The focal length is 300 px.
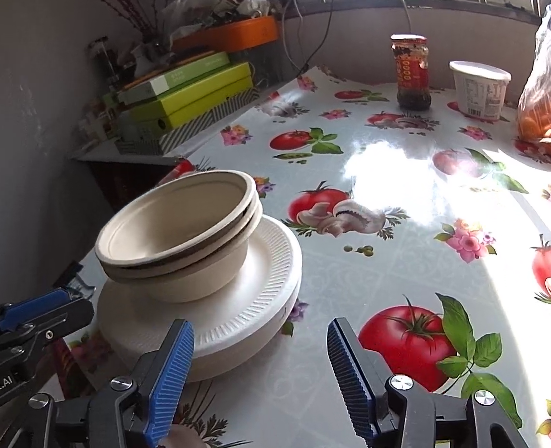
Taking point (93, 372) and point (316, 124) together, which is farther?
point (316, 124)

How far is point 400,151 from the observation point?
0.355m

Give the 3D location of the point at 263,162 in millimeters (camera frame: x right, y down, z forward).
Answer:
(-16, -86, 409)

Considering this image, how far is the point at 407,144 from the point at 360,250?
0.212 metres

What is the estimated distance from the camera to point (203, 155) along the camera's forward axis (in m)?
0.455

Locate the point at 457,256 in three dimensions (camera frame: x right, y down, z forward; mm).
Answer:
(151, 24, 210)

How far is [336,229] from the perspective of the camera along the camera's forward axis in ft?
0.880

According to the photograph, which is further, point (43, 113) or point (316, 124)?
point (43, 113)

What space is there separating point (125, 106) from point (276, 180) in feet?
1.673

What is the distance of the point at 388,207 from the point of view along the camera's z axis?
0.276 m

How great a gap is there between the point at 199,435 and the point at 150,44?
3.470 ft

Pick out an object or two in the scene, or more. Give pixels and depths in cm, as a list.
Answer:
- tablecloth (427, 220): 25.0 cm

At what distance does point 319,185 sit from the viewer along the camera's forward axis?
0.331 meters

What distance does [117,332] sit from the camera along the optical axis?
0.179 m

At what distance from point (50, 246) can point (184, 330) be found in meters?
1.148

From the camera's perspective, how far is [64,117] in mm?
854

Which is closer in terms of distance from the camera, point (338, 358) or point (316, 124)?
point (338, 358)

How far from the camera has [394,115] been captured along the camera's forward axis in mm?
454
